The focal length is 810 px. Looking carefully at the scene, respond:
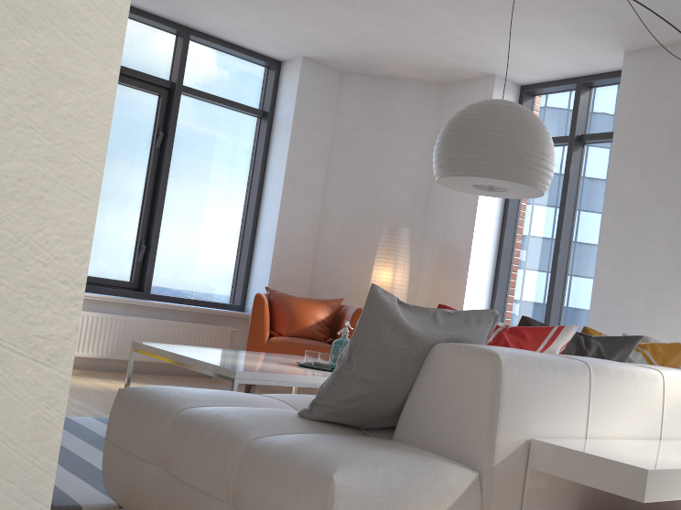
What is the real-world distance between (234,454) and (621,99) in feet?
16.1

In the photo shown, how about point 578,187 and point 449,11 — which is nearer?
point 449,11

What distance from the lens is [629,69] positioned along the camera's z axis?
604 cm

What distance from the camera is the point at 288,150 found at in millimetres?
7472

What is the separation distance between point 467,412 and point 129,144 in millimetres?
5504

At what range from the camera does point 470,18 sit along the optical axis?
5948 millimetres

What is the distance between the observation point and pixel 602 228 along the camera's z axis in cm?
600

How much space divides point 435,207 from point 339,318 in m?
1.43

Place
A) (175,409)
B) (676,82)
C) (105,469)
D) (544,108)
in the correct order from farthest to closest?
(544,108), (676,82), (105,469), (175,409)

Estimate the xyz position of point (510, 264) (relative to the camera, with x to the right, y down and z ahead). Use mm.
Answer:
(1536, 87, 7269)

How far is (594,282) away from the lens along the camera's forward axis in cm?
598

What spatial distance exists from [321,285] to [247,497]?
5.64 meters

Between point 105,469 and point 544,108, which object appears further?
point 544,108

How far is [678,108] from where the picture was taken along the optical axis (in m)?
5.66

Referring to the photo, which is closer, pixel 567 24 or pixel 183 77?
pixel 567 24

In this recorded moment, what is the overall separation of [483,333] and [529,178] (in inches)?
58.3

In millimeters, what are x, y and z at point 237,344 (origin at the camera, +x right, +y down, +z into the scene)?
(-930, 810, 7394)

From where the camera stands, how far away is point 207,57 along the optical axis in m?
7.47

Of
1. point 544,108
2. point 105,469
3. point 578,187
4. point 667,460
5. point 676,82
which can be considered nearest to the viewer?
point 667,460

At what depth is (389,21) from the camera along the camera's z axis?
6.27 meters

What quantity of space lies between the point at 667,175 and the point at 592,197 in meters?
1.06

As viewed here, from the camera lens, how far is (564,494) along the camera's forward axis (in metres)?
2.25

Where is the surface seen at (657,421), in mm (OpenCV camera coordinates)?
(1027, 541, 2563)
